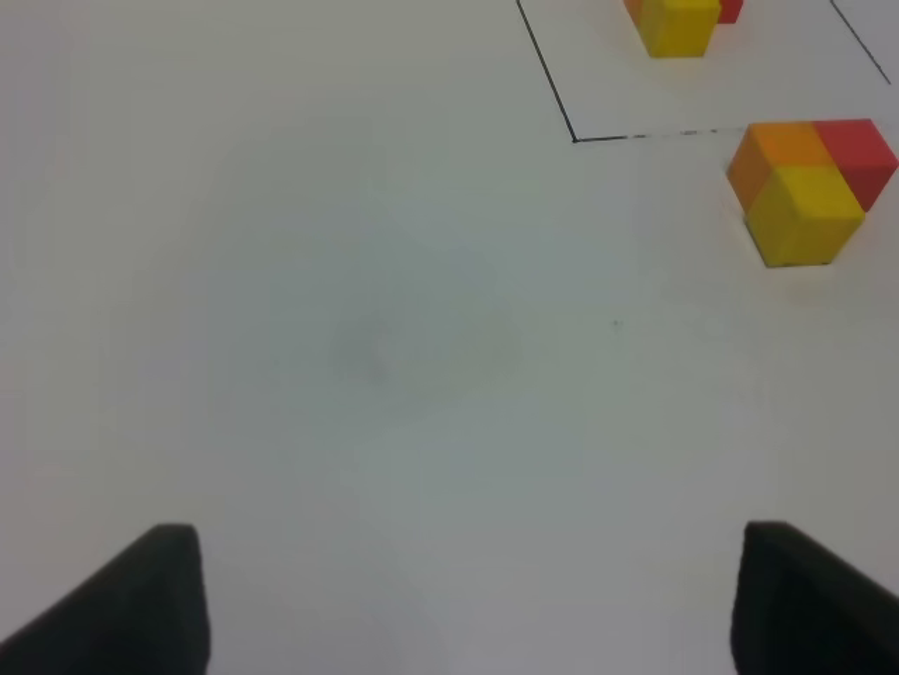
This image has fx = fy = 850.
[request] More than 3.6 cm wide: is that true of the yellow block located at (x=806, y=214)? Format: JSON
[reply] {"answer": true}
